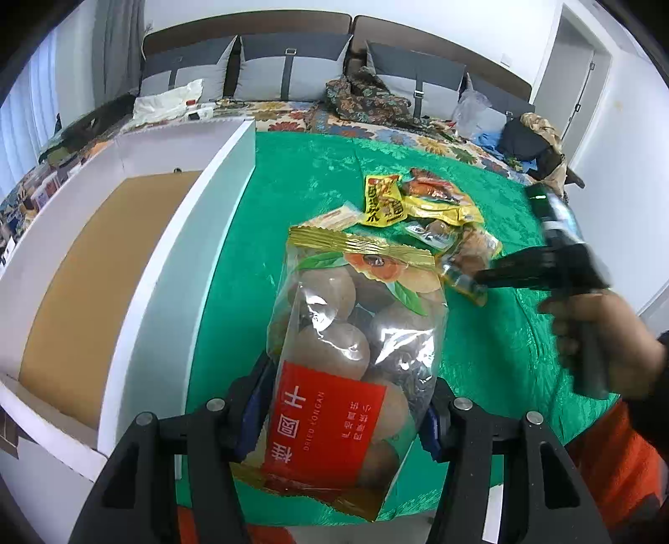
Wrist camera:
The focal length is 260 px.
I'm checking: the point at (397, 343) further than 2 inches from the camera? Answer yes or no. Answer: yes
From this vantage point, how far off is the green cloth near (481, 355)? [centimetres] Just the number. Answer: 27.0
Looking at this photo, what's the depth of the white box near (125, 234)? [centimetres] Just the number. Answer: 29.7
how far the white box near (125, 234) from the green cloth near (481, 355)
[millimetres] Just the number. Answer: 532
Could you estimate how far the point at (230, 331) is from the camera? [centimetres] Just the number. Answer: 24.7
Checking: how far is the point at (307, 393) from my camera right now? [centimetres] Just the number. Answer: 7.8
